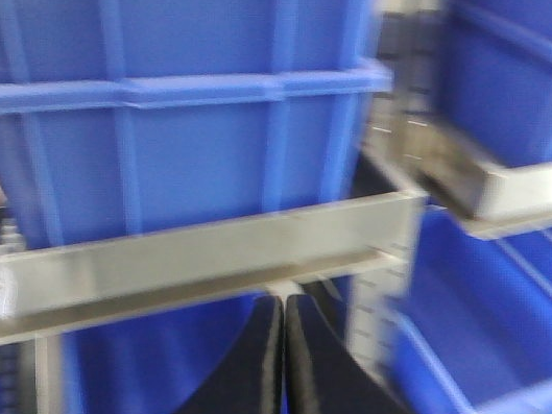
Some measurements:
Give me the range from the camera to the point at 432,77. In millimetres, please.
Around 800 mm.

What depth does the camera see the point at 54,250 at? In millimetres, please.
It's 461 mm away.

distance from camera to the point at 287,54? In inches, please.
It's 17.9 in away.

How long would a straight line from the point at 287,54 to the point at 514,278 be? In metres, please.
About 0.817 m apart.

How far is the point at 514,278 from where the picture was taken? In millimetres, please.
Somewhere near 1055 mm.

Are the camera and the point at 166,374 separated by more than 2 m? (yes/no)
No.

